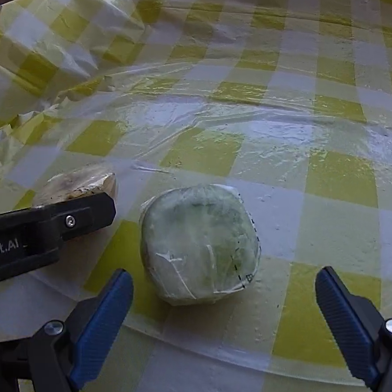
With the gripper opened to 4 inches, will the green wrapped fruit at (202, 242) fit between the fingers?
yes
